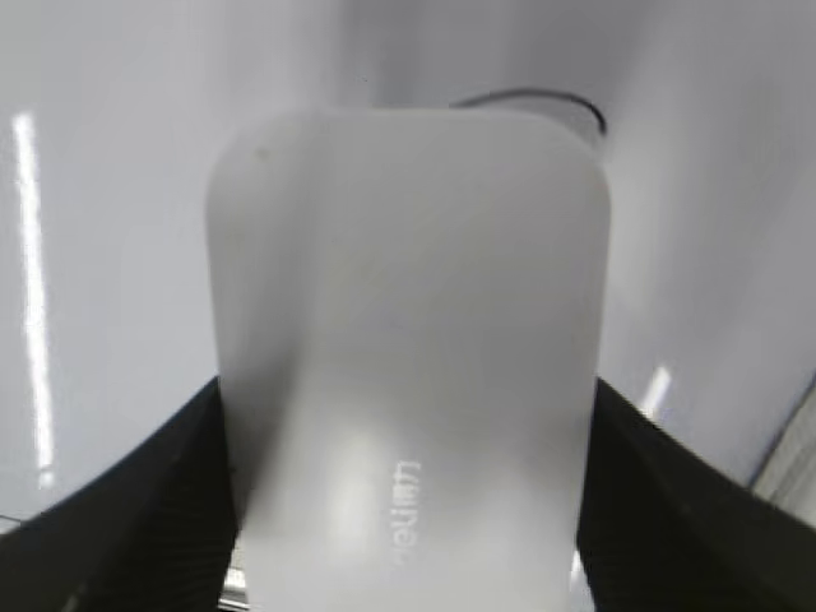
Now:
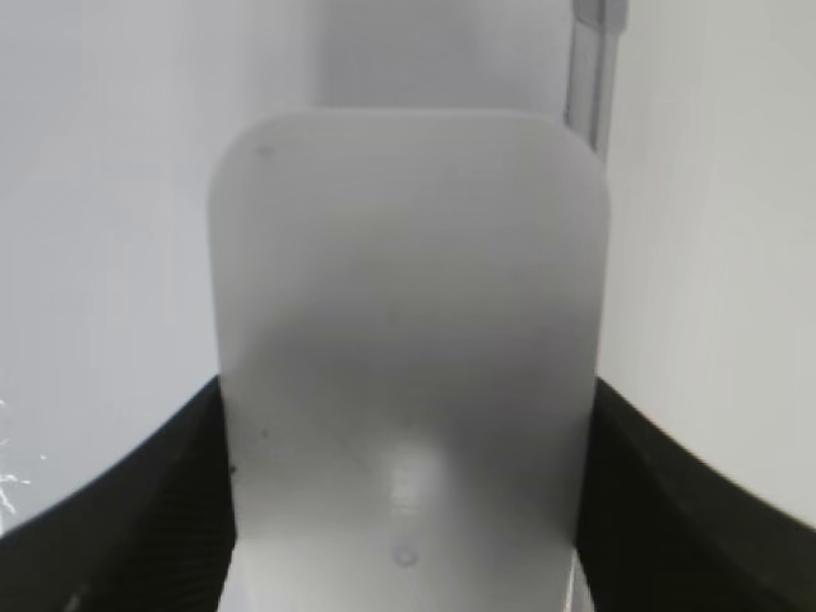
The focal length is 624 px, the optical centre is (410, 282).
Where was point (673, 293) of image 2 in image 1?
out of view
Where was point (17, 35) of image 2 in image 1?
out of view
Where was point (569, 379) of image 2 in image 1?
moved
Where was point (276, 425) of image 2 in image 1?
moved
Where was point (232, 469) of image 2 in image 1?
on the gripper
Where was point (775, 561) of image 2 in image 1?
on the gripper
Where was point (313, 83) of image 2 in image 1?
out of view
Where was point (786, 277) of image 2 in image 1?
out of view
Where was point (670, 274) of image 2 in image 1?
out of view
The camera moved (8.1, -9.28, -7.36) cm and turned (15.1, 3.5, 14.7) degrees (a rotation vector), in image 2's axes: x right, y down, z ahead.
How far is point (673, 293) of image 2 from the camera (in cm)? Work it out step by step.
Same point in image 1: out of view, so can't triangulate
Depth ≈ 26.6 cm
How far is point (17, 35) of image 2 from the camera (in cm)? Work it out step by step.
Same point in image 1: out of view, so can't triangulate
Depth ≈ 22.8 cm
